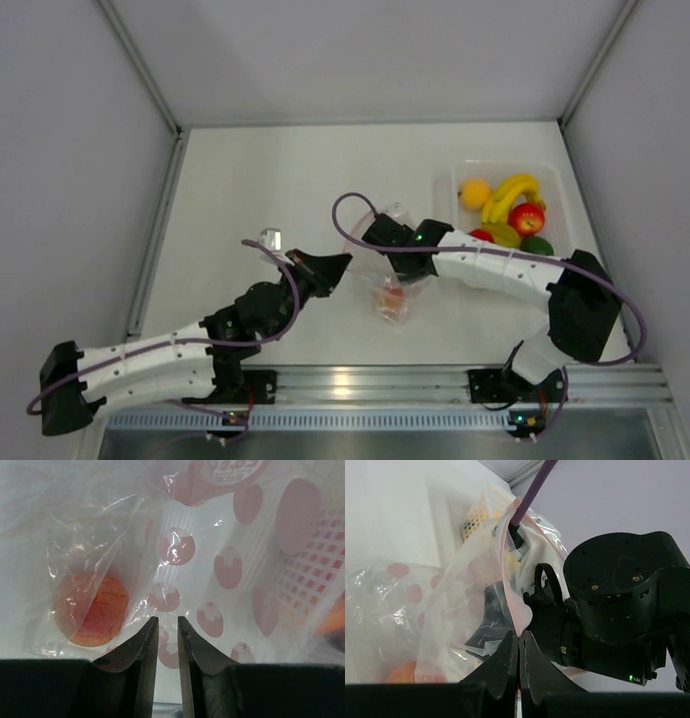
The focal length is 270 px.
Q: Of the two, the spot at (543,635) and the spot at (394,615), which is closest to the camera? Answer in JSON.
A: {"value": "spot at (543,635)"}
Q: For the log: distance between the spot at (582,597) and the spot at (394,615)? Report lengths in cm. Answer in JSON.
A: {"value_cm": 28.6}
Q: Hey, which is nearer the camera, the spot at (442,476) or the spot at (353,598)? Answer in JSON.
A: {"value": "spot at (353,598)"}
Q: how far is it the spot at (353,598) to the spot at (543,635)
Report lengths in cm. Answer in JSON.
A: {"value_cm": 23.8}
